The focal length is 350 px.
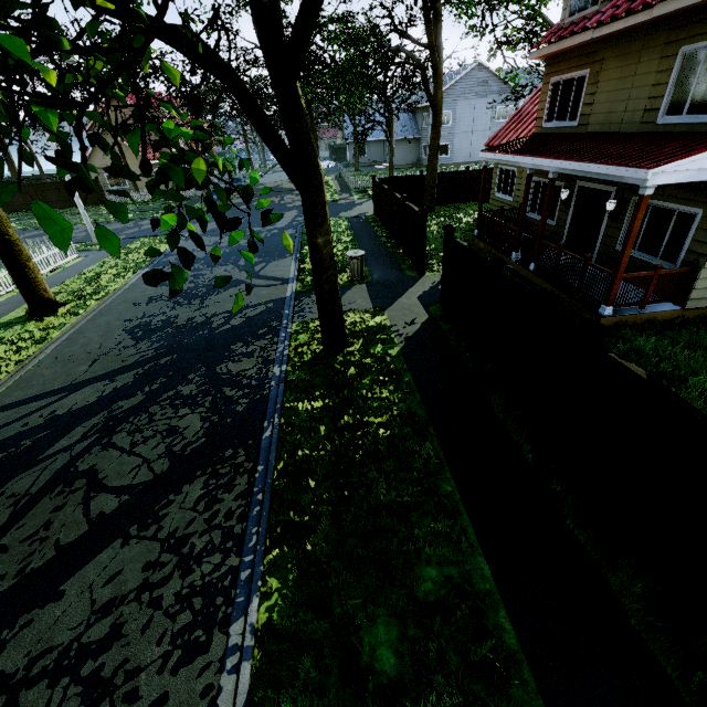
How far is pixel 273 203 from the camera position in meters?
29.4

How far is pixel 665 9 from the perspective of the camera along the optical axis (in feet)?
24.5

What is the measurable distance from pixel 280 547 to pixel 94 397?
6.08 metres

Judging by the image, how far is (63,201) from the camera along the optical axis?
33.8 meters

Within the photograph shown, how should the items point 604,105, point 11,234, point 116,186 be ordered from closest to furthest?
point 604,105, point 11,234, point 116,186

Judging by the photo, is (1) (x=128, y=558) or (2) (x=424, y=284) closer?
(1) (x=128, y=558)

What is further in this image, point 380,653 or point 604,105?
point 604,105

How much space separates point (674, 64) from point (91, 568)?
47.6 ft

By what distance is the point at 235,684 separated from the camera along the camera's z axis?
3619 millimetres

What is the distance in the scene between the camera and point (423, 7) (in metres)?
14.6

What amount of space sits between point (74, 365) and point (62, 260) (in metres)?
11.7

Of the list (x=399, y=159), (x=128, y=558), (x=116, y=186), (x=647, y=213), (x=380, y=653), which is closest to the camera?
(x=380, y=653)

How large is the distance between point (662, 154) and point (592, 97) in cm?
480

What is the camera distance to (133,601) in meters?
4.32

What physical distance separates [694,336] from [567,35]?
935 cm

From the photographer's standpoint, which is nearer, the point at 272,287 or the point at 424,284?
the point at 424,284

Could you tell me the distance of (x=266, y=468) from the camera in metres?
5.95

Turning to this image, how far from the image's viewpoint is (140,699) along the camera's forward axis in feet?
11.6

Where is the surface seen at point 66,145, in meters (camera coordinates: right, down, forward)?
(-1.06, -0.77, 1.31)

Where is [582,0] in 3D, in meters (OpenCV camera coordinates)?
(6.68, -10.28, 10.30)

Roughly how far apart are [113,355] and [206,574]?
7368mm

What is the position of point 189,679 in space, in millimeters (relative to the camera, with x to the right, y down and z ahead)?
(-1700, 3384, 3664)

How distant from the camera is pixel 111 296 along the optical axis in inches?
531
